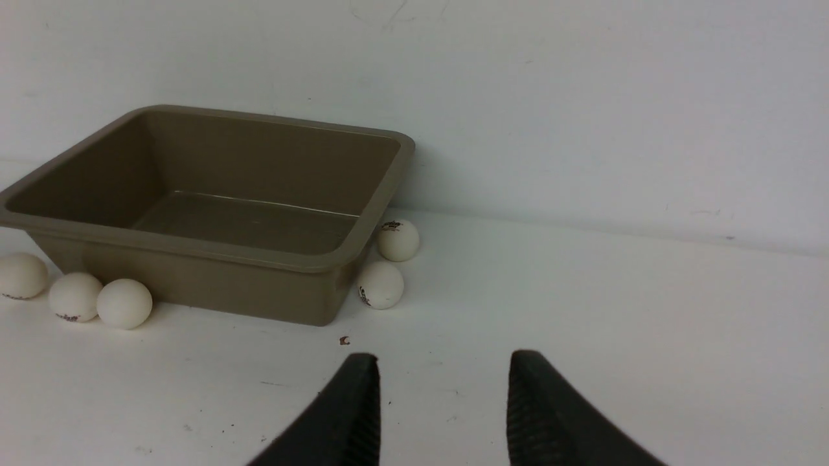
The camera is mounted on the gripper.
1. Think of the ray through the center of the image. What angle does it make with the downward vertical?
56 deg.
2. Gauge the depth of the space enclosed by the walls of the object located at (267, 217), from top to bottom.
10 cm.
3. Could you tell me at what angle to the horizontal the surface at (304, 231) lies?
1 deg.
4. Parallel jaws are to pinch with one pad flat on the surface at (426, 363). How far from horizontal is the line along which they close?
90 deg.
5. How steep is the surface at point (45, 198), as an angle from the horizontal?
84 deg.
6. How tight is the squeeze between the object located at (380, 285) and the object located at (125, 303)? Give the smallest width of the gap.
17 cm.
